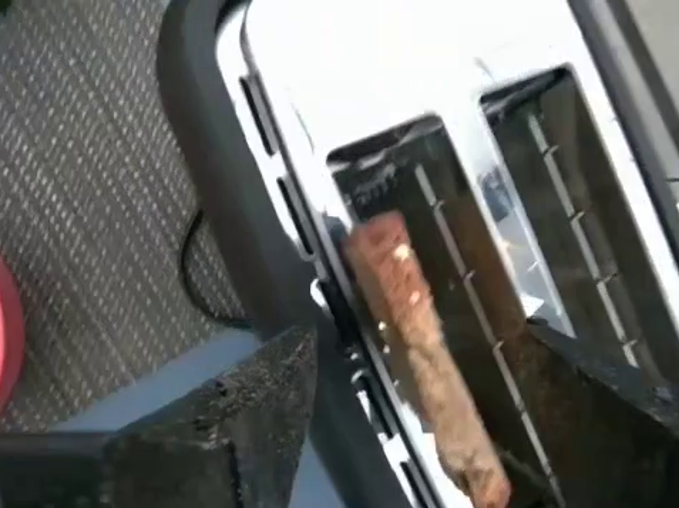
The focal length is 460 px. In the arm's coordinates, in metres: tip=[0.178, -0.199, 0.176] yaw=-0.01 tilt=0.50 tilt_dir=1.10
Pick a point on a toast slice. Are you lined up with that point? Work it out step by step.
Toast slice: pixel (419, 342)
Going straight down, the gripper lands at: (405, 334)
Gap right in the image: about 0.004 m
Gap up in the image: about -0.002 m
Image right, in the arm's axes = (cos(yaw), sin(yaw)) = (cos(-0.01), sin(-0.01)) = (1.000, -0.010)
Image up, in the arm's axes = (-sin(yaw), cos(yaw)) = (0.010, 1.000)
Move = gap right * image right + gap up * image up = 0.004 * (1.000, -0.010) + (-0.002) * (0.010, 1.000) = (0.004, -0.002) m
New position = tip + move = (0.178, -0.199) + (0.004, -0.002) = (0.182, -0.201) m
Distance to move = sqrt(0.004^2 + (-0.002)^2) = 0.004 m
Lined up (within 0.02 m)? 0.004 < 0.02, so yes
